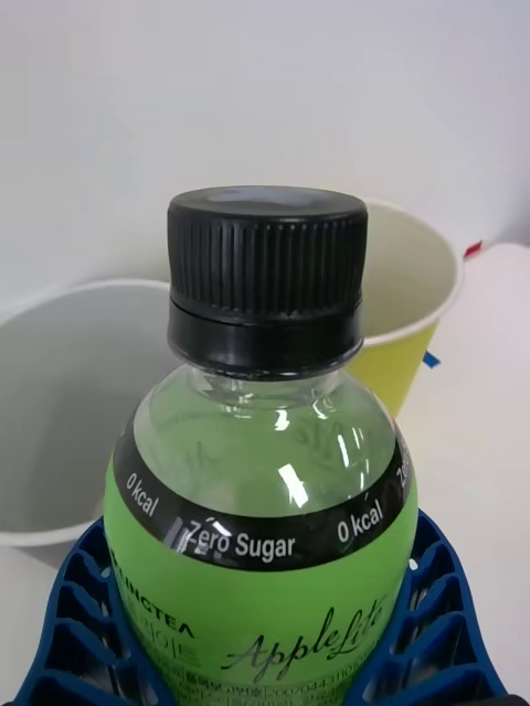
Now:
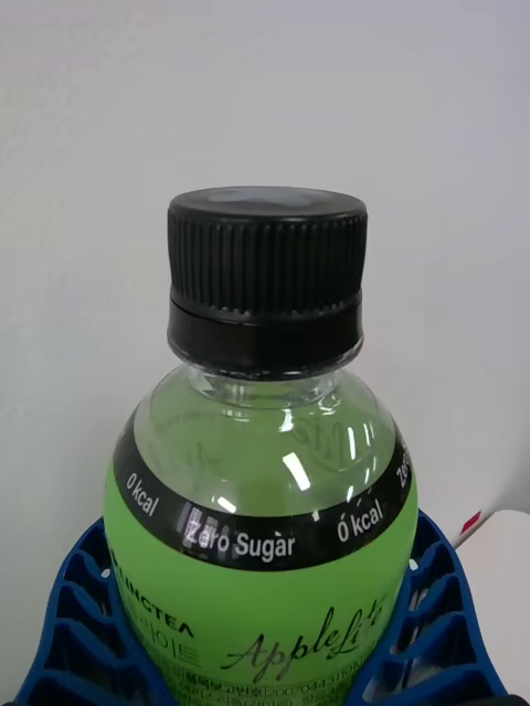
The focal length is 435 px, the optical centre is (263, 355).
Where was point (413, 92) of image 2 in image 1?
out of view
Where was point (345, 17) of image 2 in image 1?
out of view
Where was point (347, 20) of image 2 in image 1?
out of view
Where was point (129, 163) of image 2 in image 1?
out of view
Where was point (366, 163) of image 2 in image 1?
out of view
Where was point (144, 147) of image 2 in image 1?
out of view
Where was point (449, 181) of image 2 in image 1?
out of view
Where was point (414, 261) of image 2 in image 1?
out of view
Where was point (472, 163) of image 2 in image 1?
out of view
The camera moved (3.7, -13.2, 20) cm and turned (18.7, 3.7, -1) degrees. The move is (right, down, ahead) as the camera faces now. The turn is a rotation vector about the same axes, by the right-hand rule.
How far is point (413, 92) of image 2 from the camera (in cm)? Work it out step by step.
In image 1: out of view, so can't triangulate
Estimated depth ≈ 25.3 cm
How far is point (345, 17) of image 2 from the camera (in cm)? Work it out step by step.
In image 1: out of view, so can't triangulate
Estimated depth ≈ 21.4 cm
